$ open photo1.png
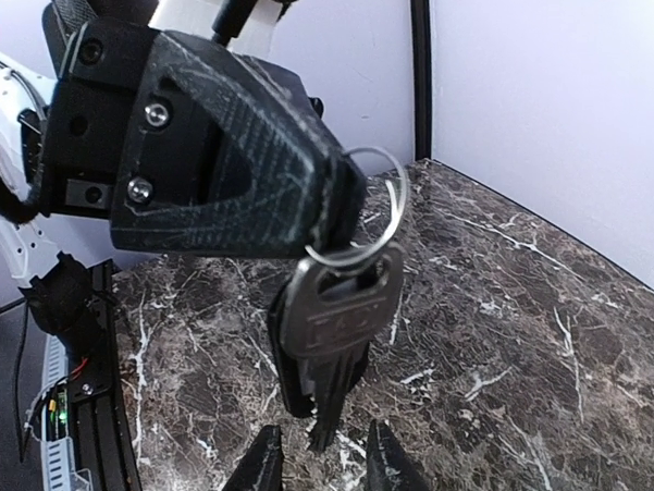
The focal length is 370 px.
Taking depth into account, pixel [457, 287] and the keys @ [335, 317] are 18.1 inches apart.
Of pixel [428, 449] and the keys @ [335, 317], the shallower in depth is the keys @ [335, 317].
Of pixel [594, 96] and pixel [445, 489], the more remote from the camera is pixel [594, 96].
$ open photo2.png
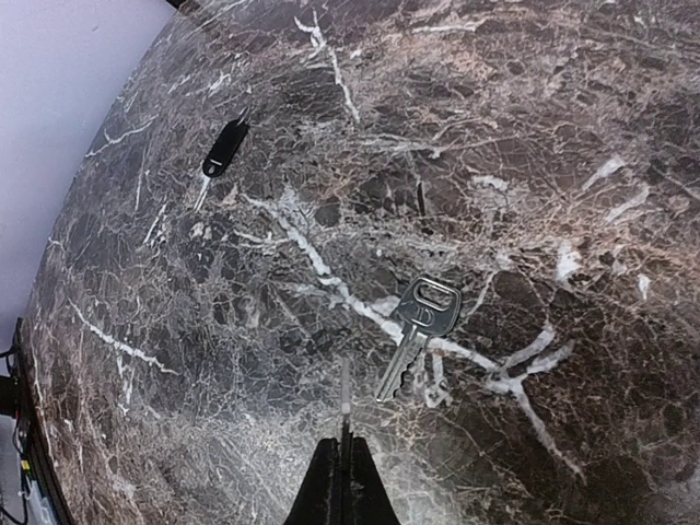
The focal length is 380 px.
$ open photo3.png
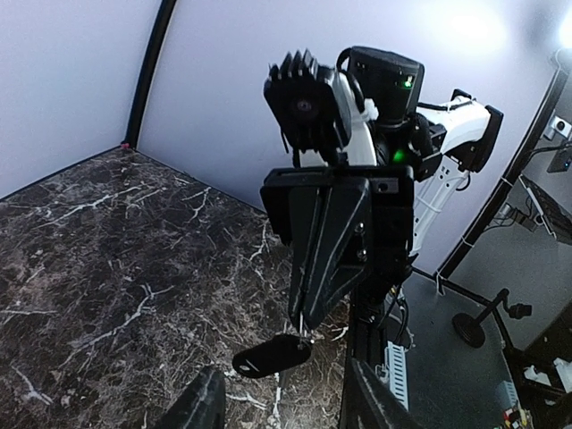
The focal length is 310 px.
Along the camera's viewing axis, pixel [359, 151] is 7.5 inches out.
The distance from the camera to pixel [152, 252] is 20.2 inches.
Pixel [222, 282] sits 20.5 inches from the camera.
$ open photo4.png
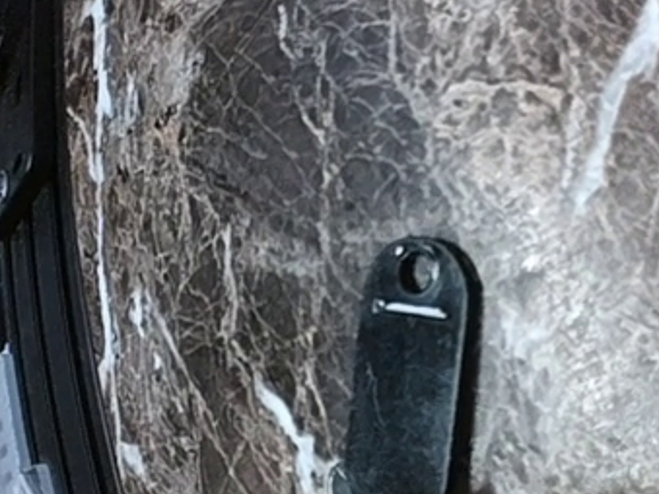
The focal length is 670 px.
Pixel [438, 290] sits 4.0 inches from the camera.
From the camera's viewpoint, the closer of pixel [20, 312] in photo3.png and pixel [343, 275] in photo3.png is pixel [343, 275] in photo3.png.
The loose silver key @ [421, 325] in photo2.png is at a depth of 5.6 inches.
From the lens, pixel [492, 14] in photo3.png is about 19.6 inches away.
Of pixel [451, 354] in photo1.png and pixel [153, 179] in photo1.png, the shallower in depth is pixel [153, 179] in photo1.png.
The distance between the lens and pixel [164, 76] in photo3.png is 30.2 inches.
